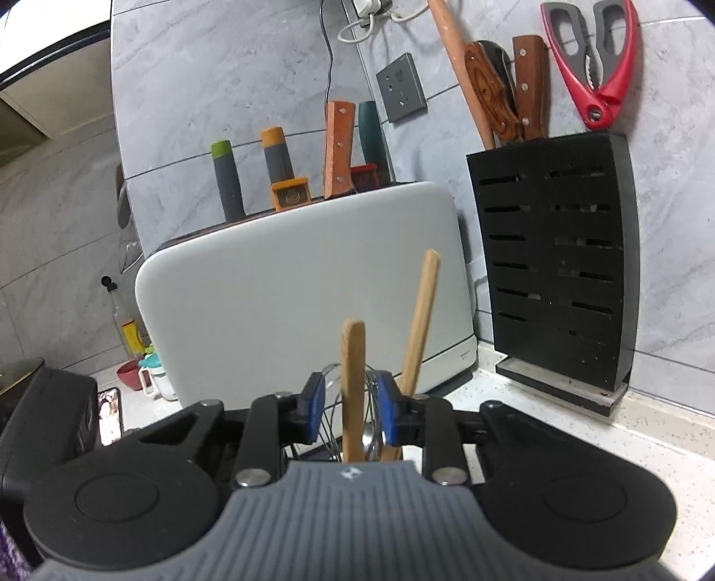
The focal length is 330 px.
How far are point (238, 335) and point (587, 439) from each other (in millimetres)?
359

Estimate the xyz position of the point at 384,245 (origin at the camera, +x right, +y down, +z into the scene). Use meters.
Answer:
(0.033, -0.057, 0.342)

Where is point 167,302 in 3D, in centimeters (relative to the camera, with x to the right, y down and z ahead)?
(-15.9, 0.2, 25.8)

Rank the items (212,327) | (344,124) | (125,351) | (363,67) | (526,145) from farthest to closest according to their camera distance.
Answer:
(125,351) > (363,67) > (344,124) > (212,327) > (526,145)

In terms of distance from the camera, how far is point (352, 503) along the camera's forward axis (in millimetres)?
49

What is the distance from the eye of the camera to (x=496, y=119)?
10.02 inches

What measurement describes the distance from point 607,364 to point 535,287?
10.1 centimetres

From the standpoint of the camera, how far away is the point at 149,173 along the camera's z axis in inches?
13.62

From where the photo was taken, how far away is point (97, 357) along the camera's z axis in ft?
2.353

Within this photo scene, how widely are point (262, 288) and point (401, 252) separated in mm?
153

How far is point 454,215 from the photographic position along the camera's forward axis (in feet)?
1.241

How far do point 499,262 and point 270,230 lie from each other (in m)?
0.223

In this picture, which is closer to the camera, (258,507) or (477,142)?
(258,507)

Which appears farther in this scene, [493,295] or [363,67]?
[363,67]

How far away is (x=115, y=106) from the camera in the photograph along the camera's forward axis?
0.304 m

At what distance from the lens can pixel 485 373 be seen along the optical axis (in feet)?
1.407

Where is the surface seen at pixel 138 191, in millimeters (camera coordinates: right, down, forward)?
(-269, -138, 344)

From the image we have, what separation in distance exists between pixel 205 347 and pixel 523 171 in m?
0.320

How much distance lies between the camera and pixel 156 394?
0.592 m

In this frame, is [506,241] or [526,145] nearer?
[526,145]

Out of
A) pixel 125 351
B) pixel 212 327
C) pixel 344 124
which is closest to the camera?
pixel 212 327

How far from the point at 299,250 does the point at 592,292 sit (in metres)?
0.261

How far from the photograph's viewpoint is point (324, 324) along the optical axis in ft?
1.070
